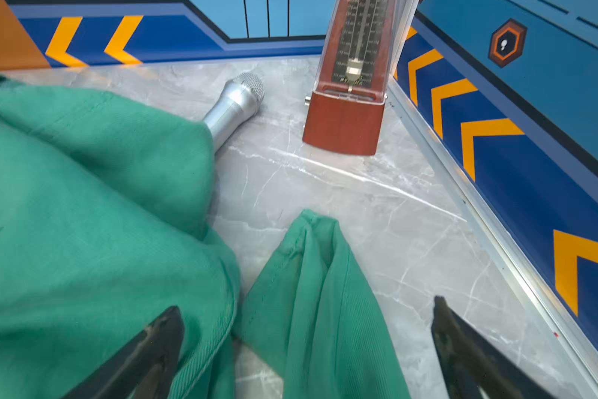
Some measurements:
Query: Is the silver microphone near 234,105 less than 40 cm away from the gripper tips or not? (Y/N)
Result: Y
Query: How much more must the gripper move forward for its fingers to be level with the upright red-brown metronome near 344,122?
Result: 220 mm
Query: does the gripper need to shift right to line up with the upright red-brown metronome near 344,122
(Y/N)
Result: Y
